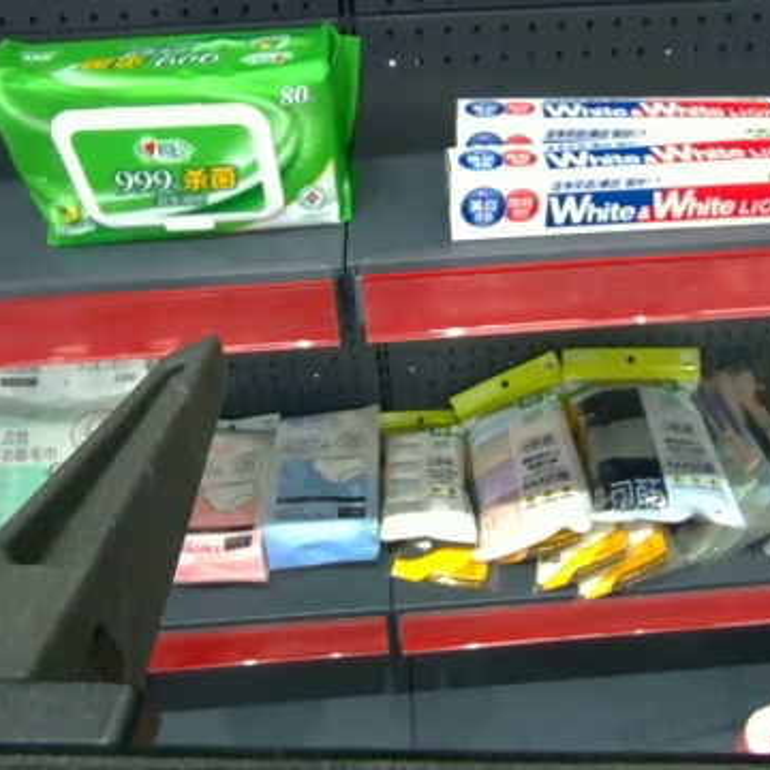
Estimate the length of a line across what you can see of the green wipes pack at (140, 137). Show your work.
Physical span ≈ 18.2 cm
Opposite edges: (6, 145), (352, 126)
Apparent span = √((352 - 6)² + (145 - 126)²) = 347 px
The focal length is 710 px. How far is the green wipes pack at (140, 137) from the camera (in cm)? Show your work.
Depth = focal length · physical span / apparent span = 710 · 18.2 / 347 = 37.2 cm
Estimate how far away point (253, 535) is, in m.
0.698
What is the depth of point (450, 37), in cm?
57.4
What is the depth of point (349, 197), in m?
0.430
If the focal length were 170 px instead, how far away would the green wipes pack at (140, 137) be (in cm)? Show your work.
Depth = focal length · physical span / apparent span = 170 · 18.2 / 347 = 8.9 cm
